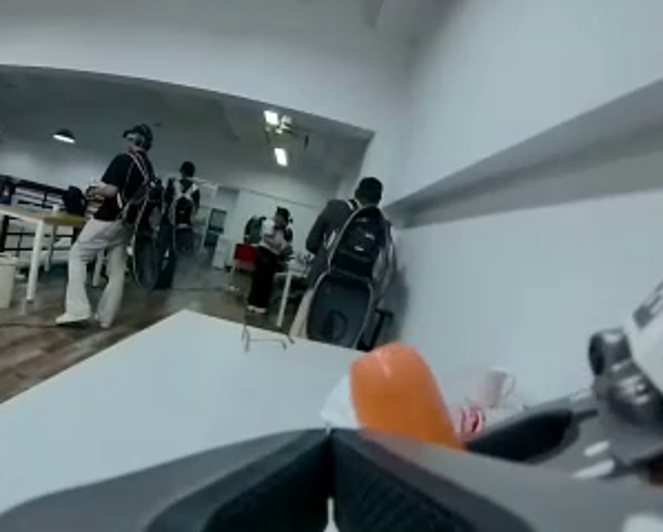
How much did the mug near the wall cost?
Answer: The photo doesn't show what the mug cost, so I can't tell.
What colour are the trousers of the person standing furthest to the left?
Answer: The trousers are white or a very light colour.
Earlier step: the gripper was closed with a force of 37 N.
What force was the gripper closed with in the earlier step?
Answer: 37 N
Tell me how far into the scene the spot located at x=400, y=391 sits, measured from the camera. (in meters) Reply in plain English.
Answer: The estimated depth of the spot located at x=400, y=391 from the camera is 0.16 metres.
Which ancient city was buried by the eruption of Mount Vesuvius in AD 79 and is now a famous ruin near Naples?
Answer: Pompeii was buried by that eruption.
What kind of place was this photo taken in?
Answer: A large indoor room with white walls
